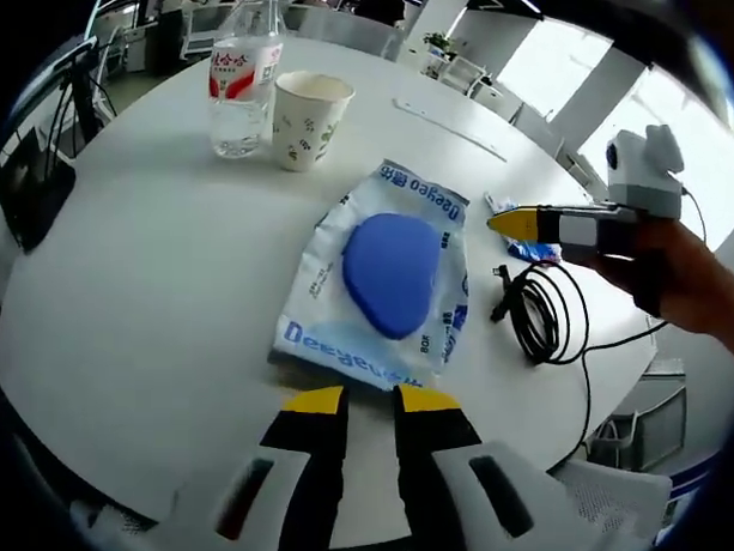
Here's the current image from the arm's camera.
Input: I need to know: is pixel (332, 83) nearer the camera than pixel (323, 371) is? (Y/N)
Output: N
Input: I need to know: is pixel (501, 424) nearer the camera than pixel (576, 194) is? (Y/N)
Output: Y
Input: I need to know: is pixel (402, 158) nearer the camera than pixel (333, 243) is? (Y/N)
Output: N
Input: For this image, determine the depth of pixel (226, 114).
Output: Roughly 0.154m
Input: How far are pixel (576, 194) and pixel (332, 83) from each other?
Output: Roughly 1.163m
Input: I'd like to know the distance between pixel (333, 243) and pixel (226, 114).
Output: Roughly 0.146m
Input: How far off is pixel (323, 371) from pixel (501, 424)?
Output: Roughly 0.149m
